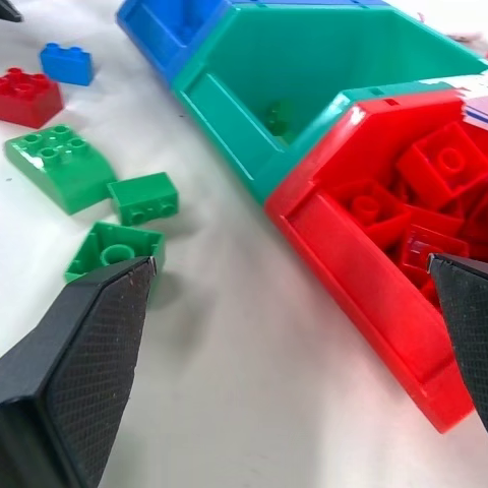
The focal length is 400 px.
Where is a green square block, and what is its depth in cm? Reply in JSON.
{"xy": [69, 170], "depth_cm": 20.5}
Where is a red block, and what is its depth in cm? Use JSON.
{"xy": [21, 99], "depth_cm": 23.4}
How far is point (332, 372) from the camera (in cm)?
16.5
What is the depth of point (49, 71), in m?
0.281
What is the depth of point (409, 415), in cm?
15.7
